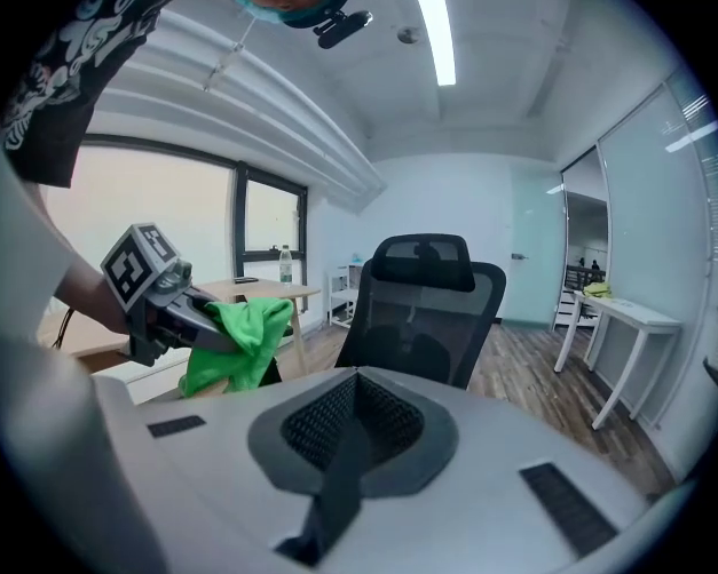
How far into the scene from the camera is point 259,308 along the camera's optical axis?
0.201 meters

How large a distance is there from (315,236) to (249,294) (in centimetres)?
167.5

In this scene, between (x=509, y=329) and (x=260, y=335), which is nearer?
(x=260, y=335)

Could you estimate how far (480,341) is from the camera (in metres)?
0.428

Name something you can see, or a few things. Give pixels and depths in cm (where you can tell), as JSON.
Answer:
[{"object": "cloth", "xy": [239, 333], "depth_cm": 16.7}, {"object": "white table", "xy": [633, 320]}, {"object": "chair", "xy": [433, 303], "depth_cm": 54.6}]

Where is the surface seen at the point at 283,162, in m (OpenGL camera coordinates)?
(-0.780, 1.265, -1.428)

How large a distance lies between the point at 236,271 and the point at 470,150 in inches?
147.56

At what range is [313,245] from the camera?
2.308 metres

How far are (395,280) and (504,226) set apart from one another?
2658mm

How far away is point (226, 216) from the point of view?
4.349ft

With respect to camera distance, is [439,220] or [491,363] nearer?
[491,363]

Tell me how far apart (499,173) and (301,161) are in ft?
9.620

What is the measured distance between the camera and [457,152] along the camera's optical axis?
7.021ft

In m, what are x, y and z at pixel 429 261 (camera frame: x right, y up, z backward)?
(0.249, 0.089, -0.569)

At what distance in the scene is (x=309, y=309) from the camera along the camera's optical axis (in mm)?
2536

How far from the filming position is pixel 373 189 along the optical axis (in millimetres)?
2847

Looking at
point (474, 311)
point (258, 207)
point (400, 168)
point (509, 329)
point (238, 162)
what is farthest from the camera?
point (400, 168)

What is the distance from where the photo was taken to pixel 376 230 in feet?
9.692
